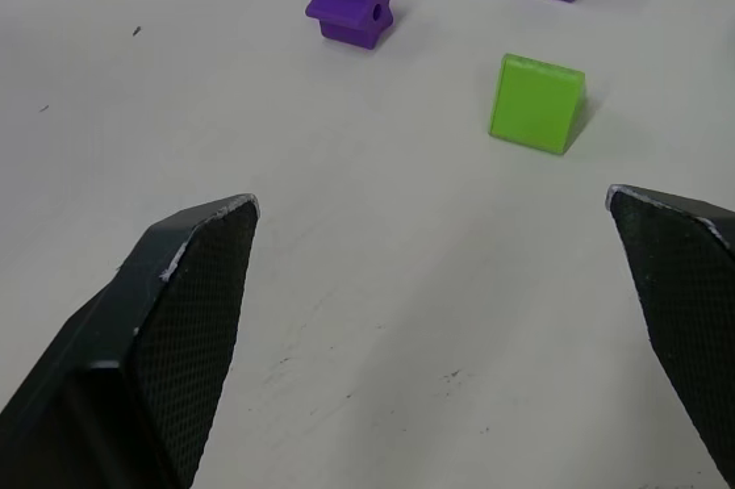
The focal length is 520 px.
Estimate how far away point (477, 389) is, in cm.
14.3
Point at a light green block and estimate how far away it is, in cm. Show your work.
Location: (538, 93)
Edges: (526, 144), (546, 63)
Size in the image = √((546 − 526)² + (144 − 63)²) = 83 px
True size ≈ 3.0 cm
Depth = focal length × true size ÷ size in the image = 520 × 3.0 ÷ 83 = 18.8 cm
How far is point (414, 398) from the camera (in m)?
0.14
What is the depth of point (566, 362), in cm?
14.1
